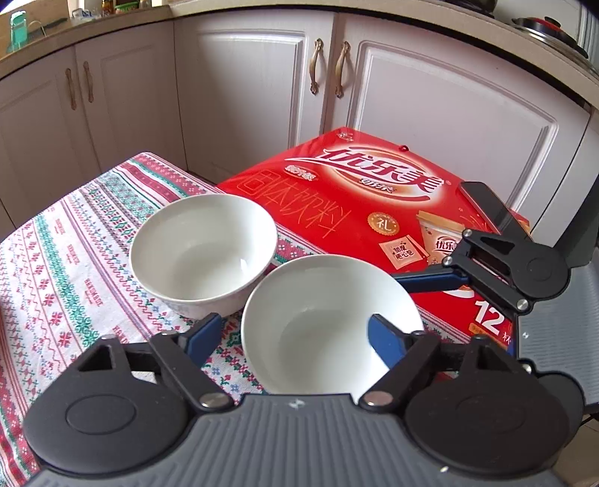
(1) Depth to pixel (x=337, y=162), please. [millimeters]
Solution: 405
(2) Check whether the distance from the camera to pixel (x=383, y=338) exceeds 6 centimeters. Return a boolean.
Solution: True
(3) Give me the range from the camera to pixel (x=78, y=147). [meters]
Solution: 0.654
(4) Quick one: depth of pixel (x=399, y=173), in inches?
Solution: 16.1
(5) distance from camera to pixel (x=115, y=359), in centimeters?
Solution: 7.0
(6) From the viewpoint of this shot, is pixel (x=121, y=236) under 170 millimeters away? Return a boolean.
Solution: False
